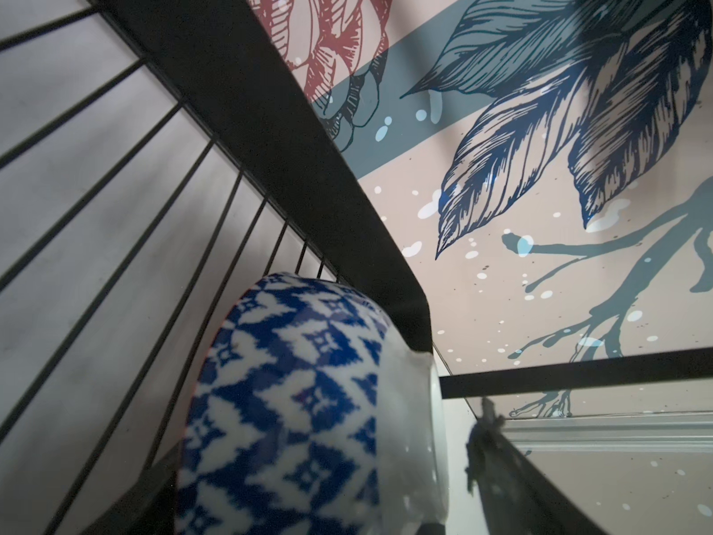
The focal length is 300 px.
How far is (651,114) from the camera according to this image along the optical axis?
0.273 m

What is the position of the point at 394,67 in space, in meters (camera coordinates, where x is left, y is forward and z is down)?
(-0.033, 0.272, -0.169)

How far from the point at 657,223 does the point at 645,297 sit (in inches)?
4.26

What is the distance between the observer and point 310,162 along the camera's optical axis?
0.482ft

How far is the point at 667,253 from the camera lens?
1.150 ft

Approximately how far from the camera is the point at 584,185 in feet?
1.045

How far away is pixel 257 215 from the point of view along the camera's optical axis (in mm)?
155

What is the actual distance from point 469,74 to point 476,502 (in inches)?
19.84

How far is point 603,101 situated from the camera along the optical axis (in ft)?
0.890

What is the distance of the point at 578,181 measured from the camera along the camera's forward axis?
0.317m

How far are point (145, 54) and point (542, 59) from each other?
0.955 feet

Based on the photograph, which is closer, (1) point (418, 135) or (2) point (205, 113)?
(2) point (205, 113)

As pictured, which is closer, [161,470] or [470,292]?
[161,470]

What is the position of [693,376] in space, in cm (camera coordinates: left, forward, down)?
(-13.7, 12.9, 4.1)

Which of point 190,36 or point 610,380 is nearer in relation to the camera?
point 190,36

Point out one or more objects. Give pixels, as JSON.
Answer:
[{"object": "blue-white bowl", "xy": [288, 407]}]

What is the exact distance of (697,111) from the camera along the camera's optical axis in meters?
0.266

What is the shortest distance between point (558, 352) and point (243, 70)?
54.4cm
